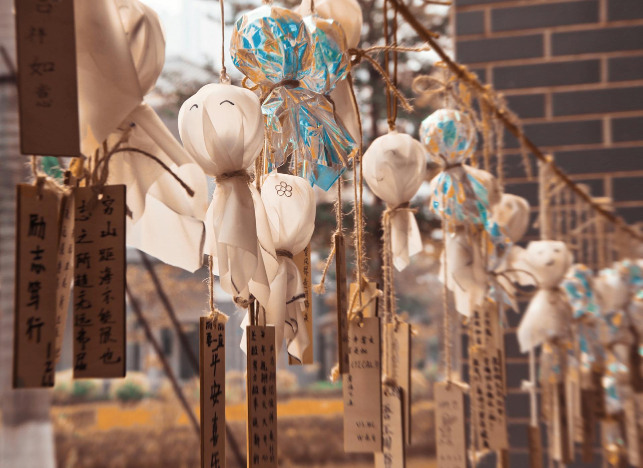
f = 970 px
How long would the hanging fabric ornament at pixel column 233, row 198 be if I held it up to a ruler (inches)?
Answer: 7.5 in, roughly.
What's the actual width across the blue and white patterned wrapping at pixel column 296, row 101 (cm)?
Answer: My estimate is 8.3 cm.
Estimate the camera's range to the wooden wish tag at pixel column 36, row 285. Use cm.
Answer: Somewhere near 70.7 cm.
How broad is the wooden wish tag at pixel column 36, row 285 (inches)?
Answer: My estimate is 1.1 in.
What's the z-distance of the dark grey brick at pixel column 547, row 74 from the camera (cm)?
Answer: Estimated at 221.9 cm.
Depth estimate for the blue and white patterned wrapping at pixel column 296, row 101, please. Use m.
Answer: That's 0.907 m.
